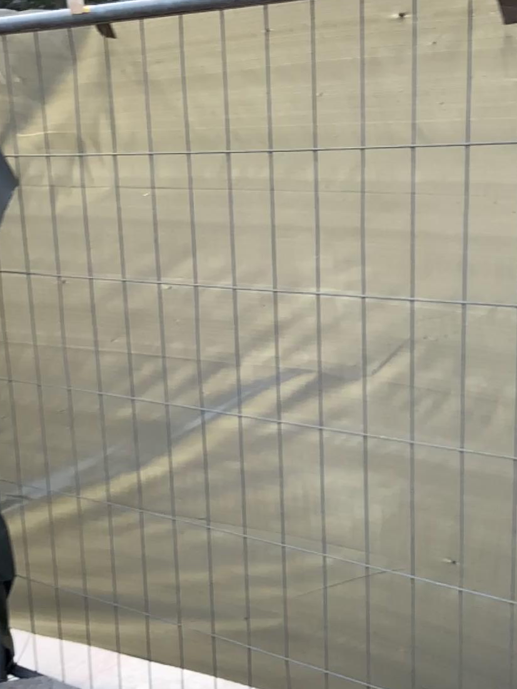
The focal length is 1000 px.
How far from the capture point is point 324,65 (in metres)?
2.14

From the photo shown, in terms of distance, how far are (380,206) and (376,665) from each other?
127 cm

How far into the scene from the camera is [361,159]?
7.39ft

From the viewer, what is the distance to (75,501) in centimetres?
307

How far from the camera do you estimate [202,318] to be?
8.97ft

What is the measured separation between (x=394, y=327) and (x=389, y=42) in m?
0.68

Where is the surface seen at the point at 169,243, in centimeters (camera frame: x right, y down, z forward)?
(-24, -27, 271)

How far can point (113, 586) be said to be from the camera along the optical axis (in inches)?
121

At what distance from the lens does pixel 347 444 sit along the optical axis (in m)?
2.63

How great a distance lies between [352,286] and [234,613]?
1099mm

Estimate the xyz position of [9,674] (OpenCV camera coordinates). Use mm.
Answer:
(-697, 927, 2756)

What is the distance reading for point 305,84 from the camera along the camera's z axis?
2.21 metres

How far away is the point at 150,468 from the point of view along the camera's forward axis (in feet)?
9.63

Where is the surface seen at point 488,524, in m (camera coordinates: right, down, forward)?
(0.56, 0.44, 2.45)

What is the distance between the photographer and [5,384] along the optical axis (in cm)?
311
